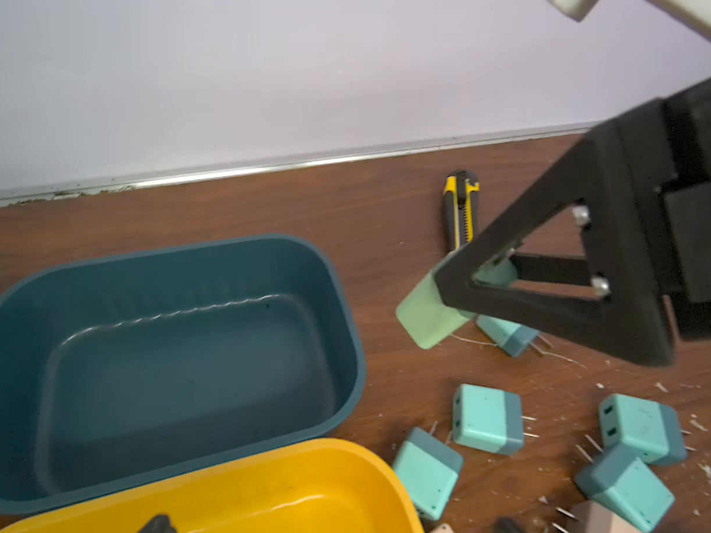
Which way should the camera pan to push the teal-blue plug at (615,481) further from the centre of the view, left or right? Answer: left
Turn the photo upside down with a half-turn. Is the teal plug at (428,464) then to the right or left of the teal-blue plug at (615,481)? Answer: right
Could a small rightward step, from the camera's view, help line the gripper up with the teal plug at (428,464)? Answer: yes
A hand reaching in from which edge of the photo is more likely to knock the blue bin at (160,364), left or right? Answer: left
